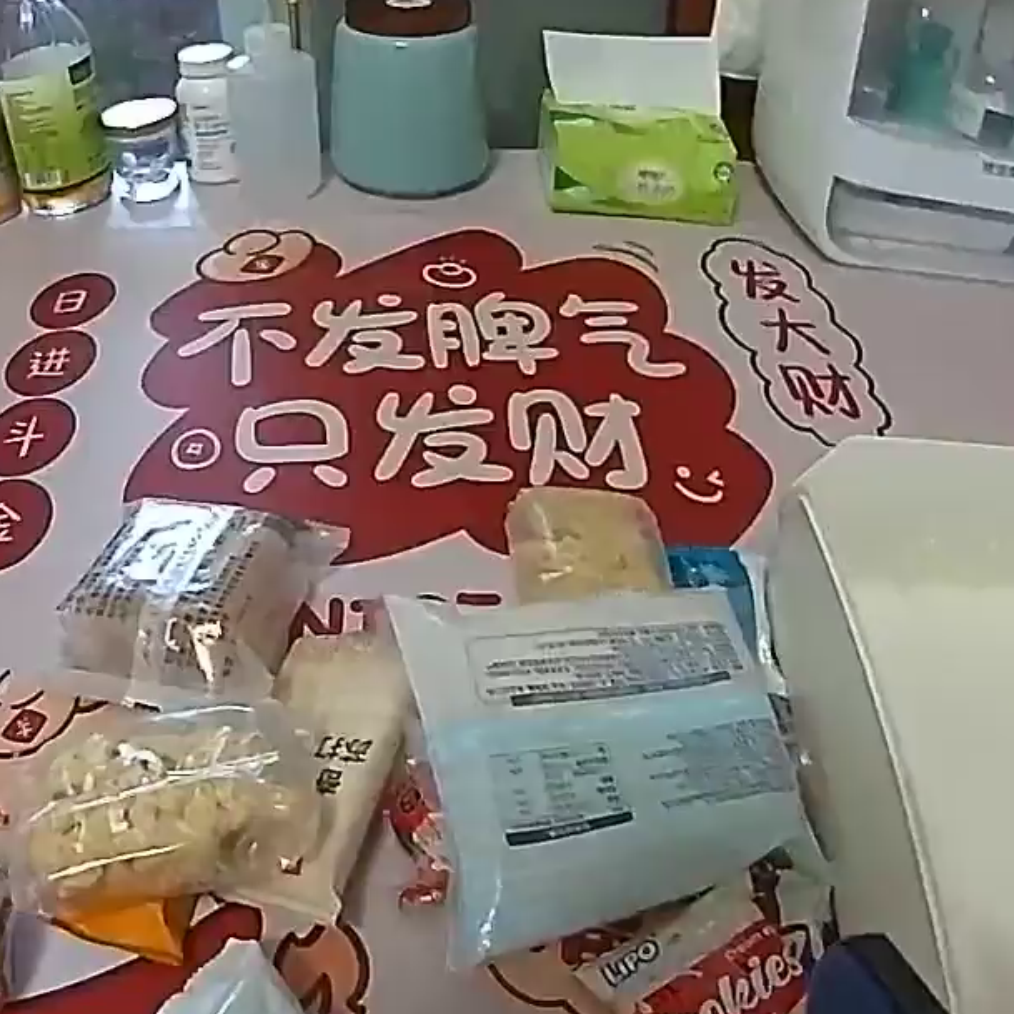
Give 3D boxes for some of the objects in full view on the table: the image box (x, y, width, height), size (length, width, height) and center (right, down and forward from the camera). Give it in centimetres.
- white snack packet: [388, 591, 426, 376], [12.7, 11.4, 6.8], [3.5, 9.2, 34.7] cm

